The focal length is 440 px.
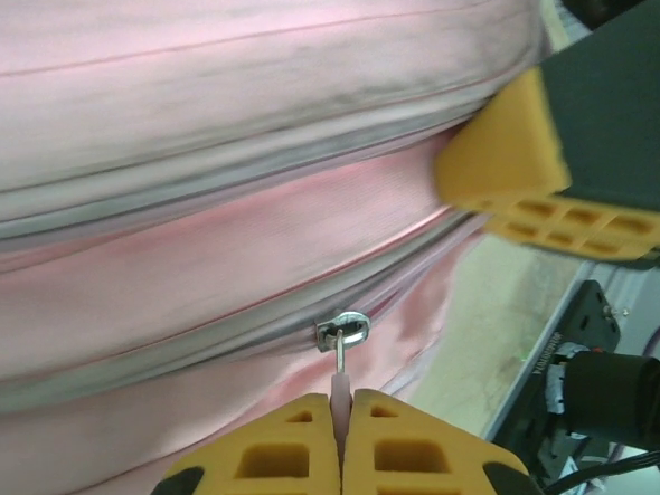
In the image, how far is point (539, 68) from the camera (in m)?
0.110

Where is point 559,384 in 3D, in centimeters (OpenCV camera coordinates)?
(16.9, 10.1, 31.5)

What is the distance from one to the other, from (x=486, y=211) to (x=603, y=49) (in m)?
0.049

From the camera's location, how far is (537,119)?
0.106 m

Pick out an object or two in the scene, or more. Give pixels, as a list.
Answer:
- slider (342,326)

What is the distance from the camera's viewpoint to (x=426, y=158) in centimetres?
13.3

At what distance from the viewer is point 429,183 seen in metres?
0.133

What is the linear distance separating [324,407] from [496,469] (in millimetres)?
33

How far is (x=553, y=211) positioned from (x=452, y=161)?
0.031m

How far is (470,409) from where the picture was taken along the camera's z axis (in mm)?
283

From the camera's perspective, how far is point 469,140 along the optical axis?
4.85 inches

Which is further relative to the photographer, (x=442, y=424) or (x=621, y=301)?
(x=621, y=301)

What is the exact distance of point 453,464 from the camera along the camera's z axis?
6.3 centimetres

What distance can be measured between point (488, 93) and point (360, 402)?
0.094 metres

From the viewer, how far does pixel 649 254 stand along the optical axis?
124 mm

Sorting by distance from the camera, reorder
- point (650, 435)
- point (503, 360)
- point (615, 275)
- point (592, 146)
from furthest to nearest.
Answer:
point (615, 275) > point (503, 360) > point (650, 435) > point (592, 146)

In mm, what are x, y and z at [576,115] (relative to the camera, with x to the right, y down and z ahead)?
(60, -32, 104)

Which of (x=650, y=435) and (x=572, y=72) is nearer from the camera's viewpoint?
(x=572, y=72)
